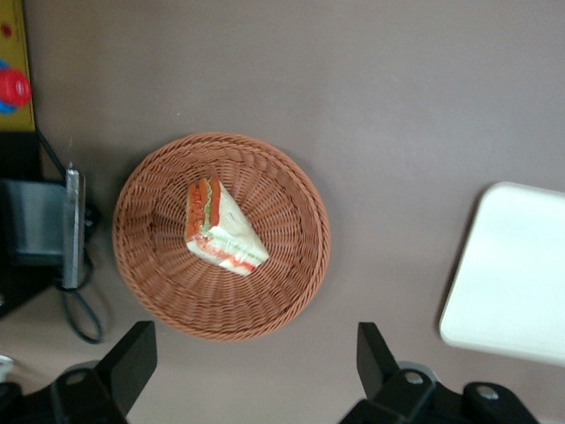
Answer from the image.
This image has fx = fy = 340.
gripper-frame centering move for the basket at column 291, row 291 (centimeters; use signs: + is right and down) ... +2.4, +11.2
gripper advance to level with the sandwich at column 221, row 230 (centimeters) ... 22.2
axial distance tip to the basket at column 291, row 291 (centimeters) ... 32.6
